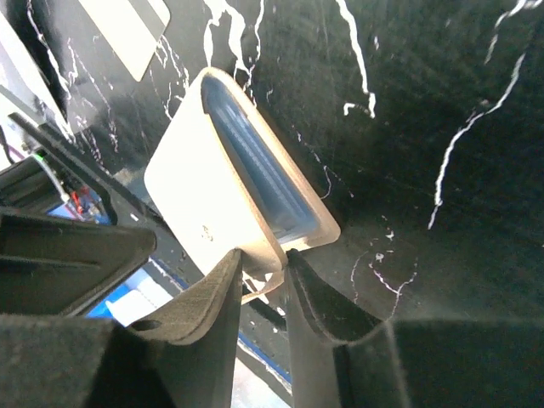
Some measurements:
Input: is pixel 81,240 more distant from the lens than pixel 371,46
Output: Yes
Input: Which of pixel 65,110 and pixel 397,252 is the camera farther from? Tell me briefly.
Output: pixel 65,110
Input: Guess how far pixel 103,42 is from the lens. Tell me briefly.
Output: Maybe 184 millimetres.
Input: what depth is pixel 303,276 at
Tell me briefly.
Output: 109 millimetres.
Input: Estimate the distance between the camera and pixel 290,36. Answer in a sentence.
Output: It's roughly 108 millimetres from the lens.
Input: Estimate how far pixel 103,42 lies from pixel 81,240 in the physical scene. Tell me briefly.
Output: Around 103 millimetres, point to point.
